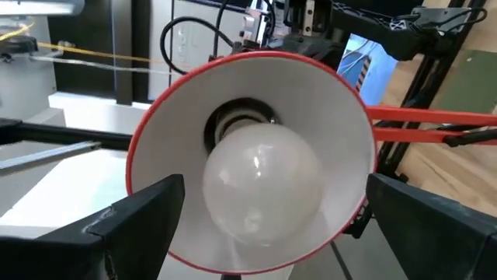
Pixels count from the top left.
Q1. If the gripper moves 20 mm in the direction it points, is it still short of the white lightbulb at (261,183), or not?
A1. nope

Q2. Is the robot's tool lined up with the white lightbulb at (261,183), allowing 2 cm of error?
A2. yep

